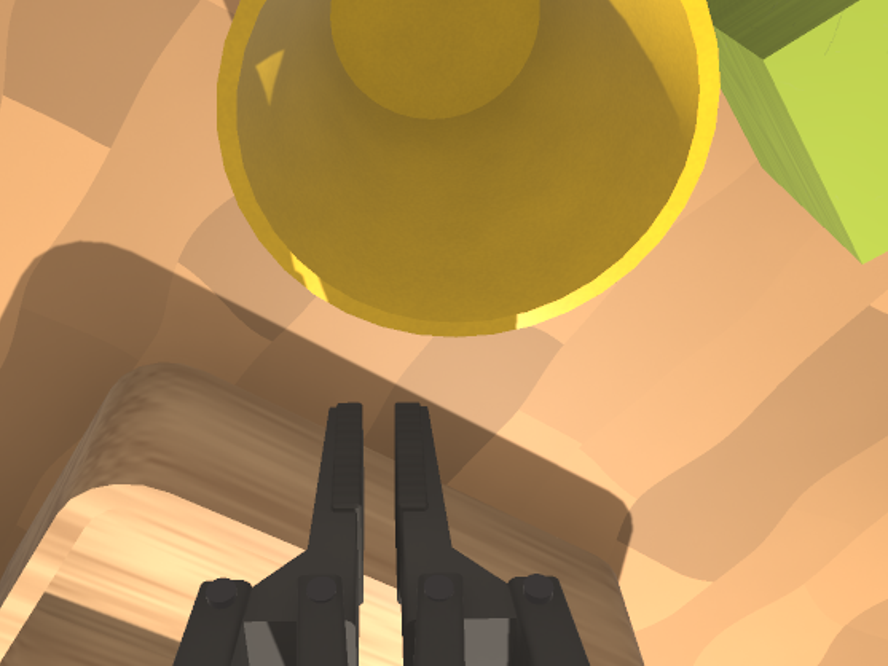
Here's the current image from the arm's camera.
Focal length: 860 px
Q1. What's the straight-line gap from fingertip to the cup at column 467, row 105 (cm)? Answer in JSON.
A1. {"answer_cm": 8.3}

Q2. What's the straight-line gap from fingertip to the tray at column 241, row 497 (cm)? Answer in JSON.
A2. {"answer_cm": 5.3}

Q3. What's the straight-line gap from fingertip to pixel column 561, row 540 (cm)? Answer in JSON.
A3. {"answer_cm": 12.7}

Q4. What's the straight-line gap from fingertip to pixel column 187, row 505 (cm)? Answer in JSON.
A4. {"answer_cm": 5.6}

